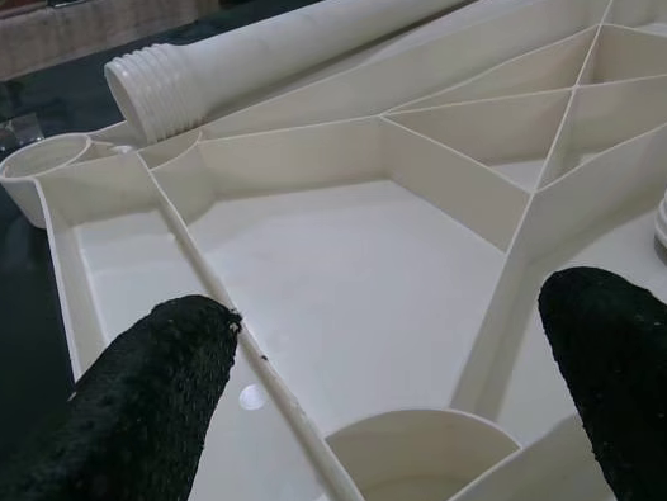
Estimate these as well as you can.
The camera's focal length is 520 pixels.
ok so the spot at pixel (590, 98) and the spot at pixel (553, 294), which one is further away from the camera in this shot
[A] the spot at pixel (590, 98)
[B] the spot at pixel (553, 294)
A
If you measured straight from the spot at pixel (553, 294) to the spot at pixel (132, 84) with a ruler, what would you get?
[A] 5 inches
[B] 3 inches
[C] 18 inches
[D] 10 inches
D
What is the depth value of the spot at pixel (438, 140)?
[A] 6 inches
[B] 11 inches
B
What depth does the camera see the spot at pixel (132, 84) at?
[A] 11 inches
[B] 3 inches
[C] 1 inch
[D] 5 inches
A
